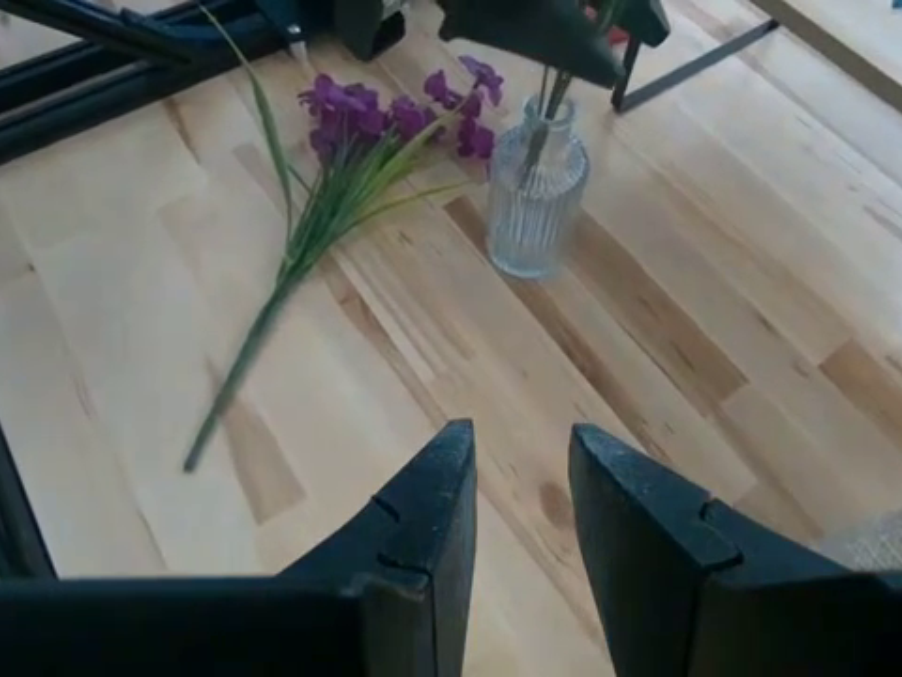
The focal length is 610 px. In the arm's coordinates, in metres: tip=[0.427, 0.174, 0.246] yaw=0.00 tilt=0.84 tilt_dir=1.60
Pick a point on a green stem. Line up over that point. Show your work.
Green stem: pixel (288, 279)
Spot straight below the gripper: (504, 586)
Offset right in the picture ≈ -0.142 m
Offset up in the picture ≈ 0.193 m
Picture right, in the arm's axes = (cos(yaw), sin(yaw)) = (cos(0.00), sin(0.00)) = (1.000, 0.000)
Picture up, in the arm's axes = (-sin(yaw), cos(yaw)) = (0.000, 1.000)
Move = offset right · picture right + offset up · picture up = -0.142 · (1.000, 0.000) + 0.193 · (0.000, 1.000) = (-0.142, 0.193) m
Target = tip + move = (0.427, 0.174) + (-0.142, 0.193) = (0.285, 0.367) m
Distance to move = √((-0.142)² + 0.193²) = 0.240 m
Already lined up (within 0.02 m)? 0.240 ≥ 0.02, so no
